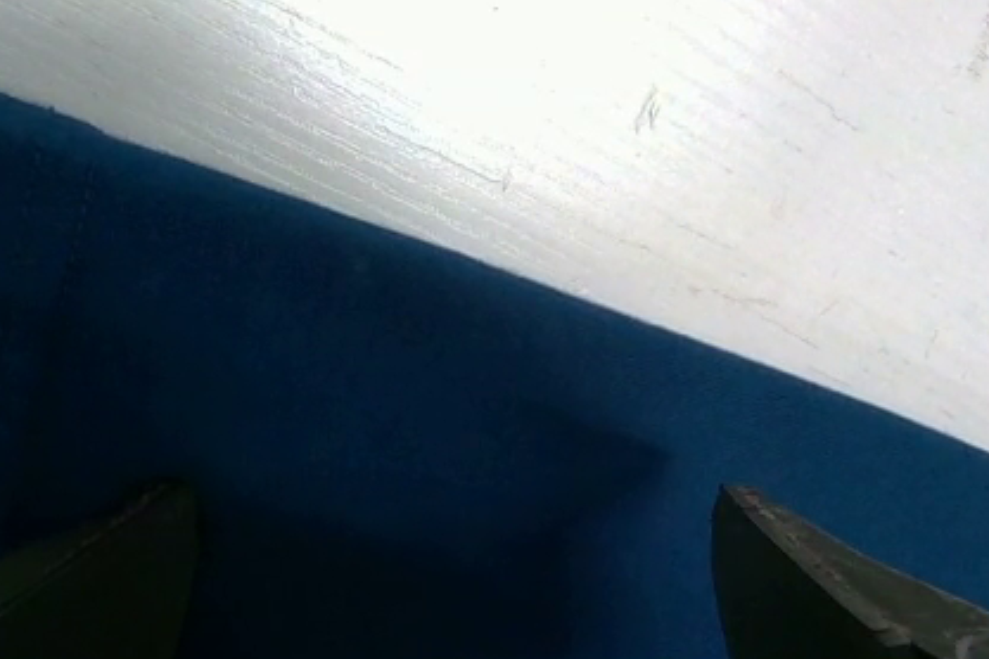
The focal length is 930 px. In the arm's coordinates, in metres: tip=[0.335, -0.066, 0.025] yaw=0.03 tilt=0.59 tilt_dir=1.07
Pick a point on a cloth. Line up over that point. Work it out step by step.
Cloth: pixel (449, 534)
Where the gripper would land: (436, 488)
Gap right in the picture ≈ 0.002 m
Gap up in the picture ≈ -0.009 m
Picture right, in the arm's axes = (cos(yaw), sin(yaw)) = (cos(0.03), sin(0.03)) = (1.000, 0.030)
Picture up, in the arm's axes = (-sin(yaw), cos(yaw)) = (-0.030, 1.000)
Move = gap right * picture right + gap up * picture up = 0.002 * (1.000, 0.030) + (-0.009) * (-0.030, 1.000) = (0.002, -0.009) m
Target = tip + move = (0.335, -0.066) + (0.002, -0.009) = (0.337, -0.075) m
Distance to move = sqrt(0.002^2 + (-0.009)^2) = 0.009 m
Lined up to begin with (within 0.02 m)? 0.009 < 0.02, so yes
